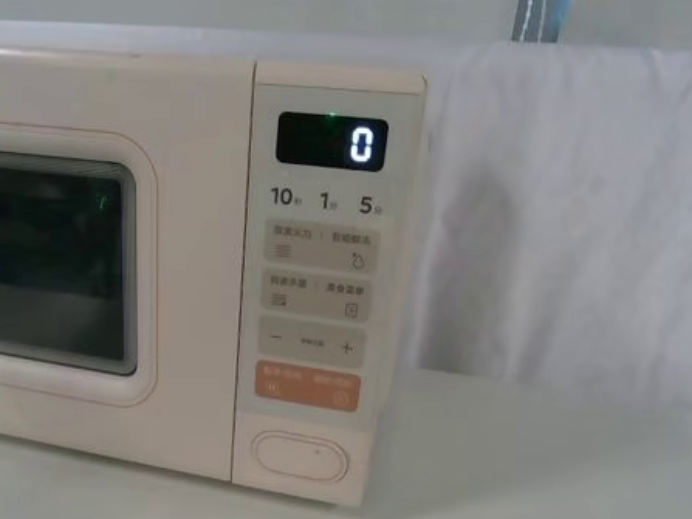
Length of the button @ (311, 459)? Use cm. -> 5.6 centimetres
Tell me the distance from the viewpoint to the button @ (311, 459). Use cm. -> 35.8 centimetres
